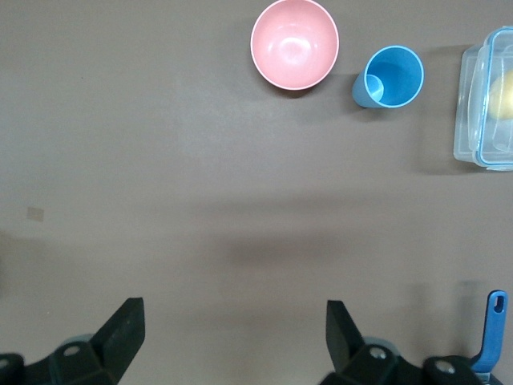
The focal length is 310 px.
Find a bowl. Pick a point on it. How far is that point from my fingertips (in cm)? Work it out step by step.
Where the fingertips would meet: pixel (238, 306), depth ≈ 16.4 cm
Bowl: pixel (294, 35), depth ≈ 50.5 cm
Forward = object depth - fingertip depth = 50.5 - 16.4 = 34.1 cm
Right of the fingertips ≈ 7.0 cm
Down from the fingertips ≈ -31.9 cm
Straight-line distance = √(forward² + right² + down²) = √(34.1² + 7.0² + (-31.9)²) = 47.2 cm
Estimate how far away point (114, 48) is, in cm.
52.3
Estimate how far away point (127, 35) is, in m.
0.520
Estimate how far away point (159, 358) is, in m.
0.603
